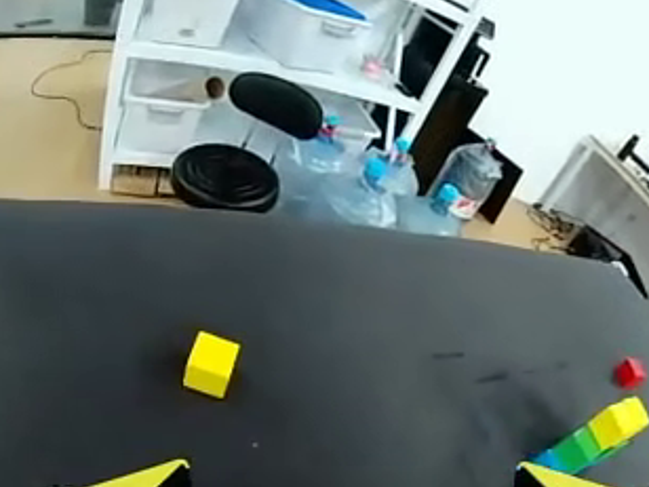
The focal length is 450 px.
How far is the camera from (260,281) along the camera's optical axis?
0.394 m

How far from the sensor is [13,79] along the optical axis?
6.190 ft

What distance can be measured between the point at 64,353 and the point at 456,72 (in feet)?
6.499

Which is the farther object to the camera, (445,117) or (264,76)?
(445,117)

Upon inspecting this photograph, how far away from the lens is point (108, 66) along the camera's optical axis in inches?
90.22

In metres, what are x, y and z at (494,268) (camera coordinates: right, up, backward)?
(0.228, -0.030, -0.568)

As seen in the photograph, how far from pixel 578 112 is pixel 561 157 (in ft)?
1.092

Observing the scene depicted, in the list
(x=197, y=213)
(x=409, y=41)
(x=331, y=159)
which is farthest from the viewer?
(x=409, y=41)

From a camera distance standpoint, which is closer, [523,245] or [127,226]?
[127,226]

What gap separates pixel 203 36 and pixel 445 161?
1261 mm

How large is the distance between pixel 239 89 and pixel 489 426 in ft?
3.711

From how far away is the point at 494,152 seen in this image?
2.144 metres

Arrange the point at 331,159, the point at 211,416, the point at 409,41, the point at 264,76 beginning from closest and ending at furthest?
the point at 211,416 → the point at 264,76 → the point at 331,159 → the point at 409,41

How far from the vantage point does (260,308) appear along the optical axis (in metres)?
0.369

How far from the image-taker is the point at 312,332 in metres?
0.371

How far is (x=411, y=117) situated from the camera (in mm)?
1673

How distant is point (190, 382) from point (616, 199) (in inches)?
139.30

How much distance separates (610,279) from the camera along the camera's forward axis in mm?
746

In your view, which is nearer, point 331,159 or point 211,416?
point 211,416

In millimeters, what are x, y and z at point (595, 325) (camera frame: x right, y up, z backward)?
(411, -114, -577)

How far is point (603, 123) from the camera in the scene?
2364mm

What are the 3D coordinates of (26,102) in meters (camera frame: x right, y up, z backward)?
(-1.469, 0.752, -1.762)

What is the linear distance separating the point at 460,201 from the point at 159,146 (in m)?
1.416
